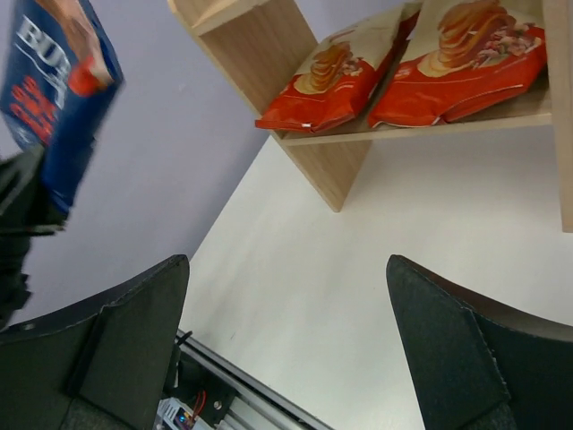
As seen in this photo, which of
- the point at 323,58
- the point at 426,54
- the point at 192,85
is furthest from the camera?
the point at 192,85

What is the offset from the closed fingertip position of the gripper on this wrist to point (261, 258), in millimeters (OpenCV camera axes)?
(-60, 68, 626)

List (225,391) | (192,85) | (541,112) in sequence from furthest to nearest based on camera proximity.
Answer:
(192,85) → (225,391) → (541,112)

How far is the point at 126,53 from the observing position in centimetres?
79.3

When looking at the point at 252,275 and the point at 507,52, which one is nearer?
the point at 507,52

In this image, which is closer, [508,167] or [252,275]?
[508,167]

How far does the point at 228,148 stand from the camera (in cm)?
102.2

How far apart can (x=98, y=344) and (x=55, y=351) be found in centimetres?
1.5

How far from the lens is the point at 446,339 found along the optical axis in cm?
9.5

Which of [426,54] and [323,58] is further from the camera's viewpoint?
[323,58]

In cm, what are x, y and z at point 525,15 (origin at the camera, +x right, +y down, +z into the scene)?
(24.0, -20.8, 35.5)

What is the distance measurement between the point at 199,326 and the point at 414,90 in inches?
24.56

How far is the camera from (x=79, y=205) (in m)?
0.761

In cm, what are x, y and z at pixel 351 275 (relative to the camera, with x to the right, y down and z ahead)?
(10.8, 10.0, 62.0)

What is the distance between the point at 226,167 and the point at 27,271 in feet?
1.763

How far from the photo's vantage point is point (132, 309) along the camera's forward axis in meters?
0.098

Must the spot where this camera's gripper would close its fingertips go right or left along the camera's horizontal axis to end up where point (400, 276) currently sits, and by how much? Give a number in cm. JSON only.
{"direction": "right", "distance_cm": 4.4}

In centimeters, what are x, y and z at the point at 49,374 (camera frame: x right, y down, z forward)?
(-4.5, 2.9, 6.5)

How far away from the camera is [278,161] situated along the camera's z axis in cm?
96.1

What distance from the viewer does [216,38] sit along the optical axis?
1.568ft

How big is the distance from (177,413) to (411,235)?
0.543 meters

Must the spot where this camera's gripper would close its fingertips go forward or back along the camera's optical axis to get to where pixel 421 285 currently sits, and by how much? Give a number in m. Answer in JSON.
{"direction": "back", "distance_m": 0.037}

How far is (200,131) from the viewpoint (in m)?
0.949

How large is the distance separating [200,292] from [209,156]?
381 millimetres

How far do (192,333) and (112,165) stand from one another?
423 millimetres

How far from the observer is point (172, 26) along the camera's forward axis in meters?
0.859

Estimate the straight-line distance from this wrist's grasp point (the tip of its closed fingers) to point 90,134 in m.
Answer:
0.219
